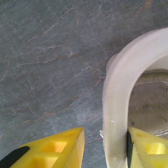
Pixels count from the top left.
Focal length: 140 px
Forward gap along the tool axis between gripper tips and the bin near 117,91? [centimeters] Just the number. 1.1
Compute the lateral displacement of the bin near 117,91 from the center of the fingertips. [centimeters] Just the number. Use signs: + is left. -0.9
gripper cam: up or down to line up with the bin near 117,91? up
